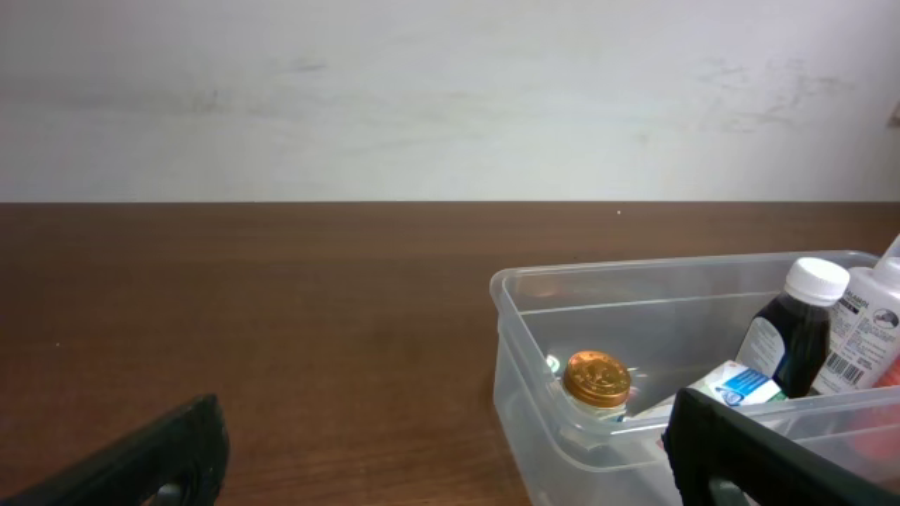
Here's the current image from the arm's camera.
How far forward of the tool tip is the container near (x=657, y=311), along the tool axis, in centimetres?
=> 21.8cm
Does the white cap near (x=817, y=281) lie on the left-hand or right-hand side of the gripper?
=> Right
The white cap near (x=817, y=281) is how far from the camera, in centimetres?
=> 29.2cm
What's the remaining forward stroke to the white bottle, in centimetres?
=> 18.4cm
Where's the container near (x=657, y=311) relative to the claw, left or right?
=> Right
Is it a move to the right to line the TCP up with the white bottle? Reply YES or NO.
=> YES
